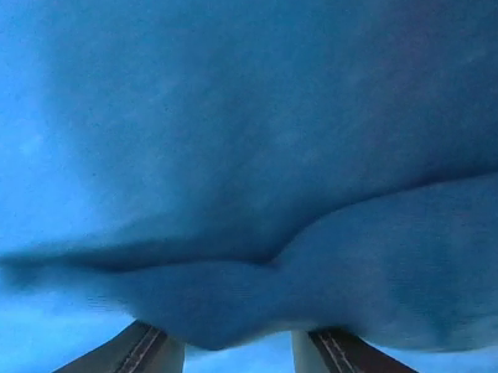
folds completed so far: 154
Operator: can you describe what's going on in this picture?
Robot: it's a close-up view from a gripper, with soft-looking material filling nearly the whole frame. a raised fold runs across the lower part, just above two dark ridged fingertips at the bottom edge. some of the view is blurry, and the light falls off toward the upper right.
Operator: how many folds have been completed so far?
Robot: 154 folds have been completed so far.
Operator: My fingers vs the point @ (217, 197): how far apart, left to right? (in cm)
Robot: left: 0.2
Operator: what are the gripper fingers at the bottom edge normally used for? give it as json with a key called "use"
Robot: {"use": "grasping and holding objects"}
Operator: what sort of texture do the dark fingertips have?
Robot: ridged, with raised grooves
